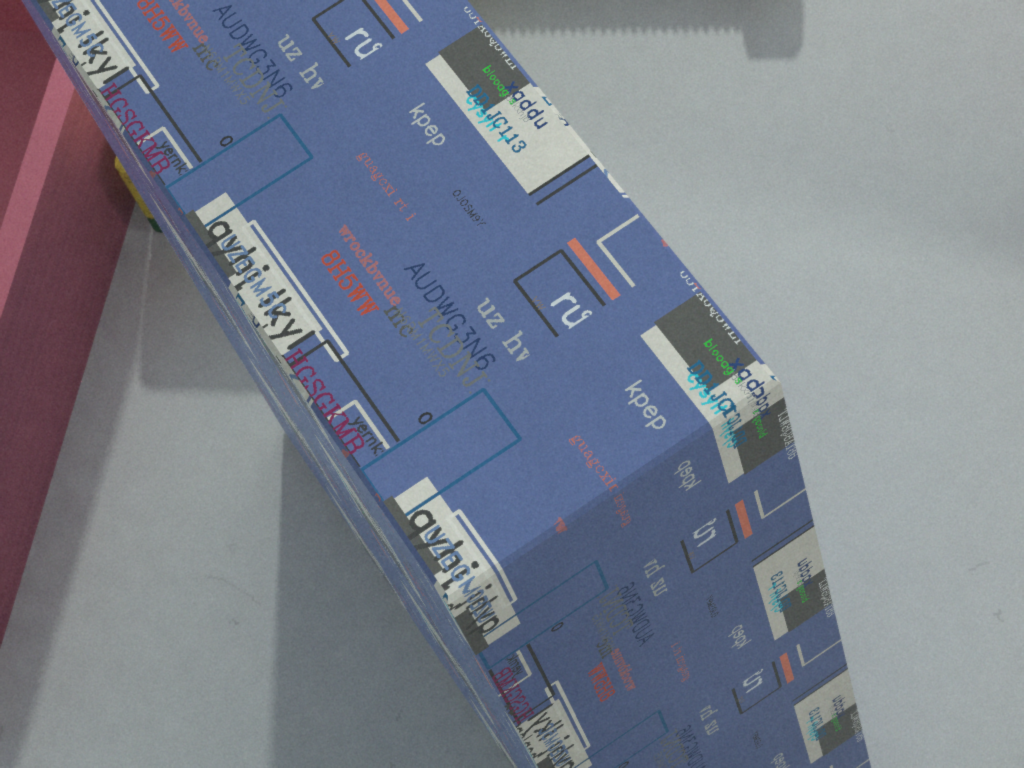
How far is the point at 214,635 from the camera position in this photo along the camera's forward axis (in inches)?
23.83

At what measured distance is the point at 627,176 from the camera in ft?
2.10

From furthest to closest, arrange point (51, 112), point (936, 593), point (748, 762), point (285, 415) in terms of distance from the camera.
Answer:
1. point (51, 112)
2. point (936, 593)
3. point (285, 415)
4. point (748, 762)

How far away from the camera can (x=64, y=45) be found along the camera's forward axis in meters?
0.43

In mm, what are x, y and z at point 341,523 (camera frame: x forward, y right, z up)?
(612, -40, -32)

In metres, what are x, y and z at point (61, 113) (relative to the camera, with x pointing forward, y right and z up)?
(0.624, -0.107, 0.064)

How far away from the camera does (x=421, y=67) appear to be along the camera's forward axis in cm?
41.2

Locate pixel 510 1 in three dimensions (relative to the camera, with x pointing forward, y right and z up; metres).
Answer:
(0.673, 0.000, 0.098)

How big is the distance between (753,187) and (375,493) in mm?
272

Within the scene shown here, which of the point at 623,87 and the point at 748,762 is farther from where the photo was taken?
the point at 623,87

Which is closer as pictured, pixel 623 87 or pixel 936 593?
pixel 936 593

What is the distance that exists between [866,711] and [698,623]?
156 mm

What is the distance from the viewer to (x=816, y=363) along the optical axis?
60.7cm

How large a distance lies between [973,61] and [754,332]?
0.09 metres

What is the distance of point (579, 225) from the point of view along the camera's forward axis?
0.39m

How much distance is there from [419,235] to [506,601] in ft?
0.19

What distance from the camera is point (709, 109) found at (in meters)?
0.65

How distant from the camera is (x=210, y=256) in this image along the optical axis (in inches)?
15.90

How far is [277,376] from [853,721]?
0.433 ft

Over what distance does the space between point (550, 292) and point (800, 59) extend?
0.27 metres

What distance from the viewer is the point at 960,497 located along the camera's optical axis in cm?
58.5

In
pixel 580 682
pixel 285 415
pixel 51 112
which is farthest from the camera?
pixel 51 112
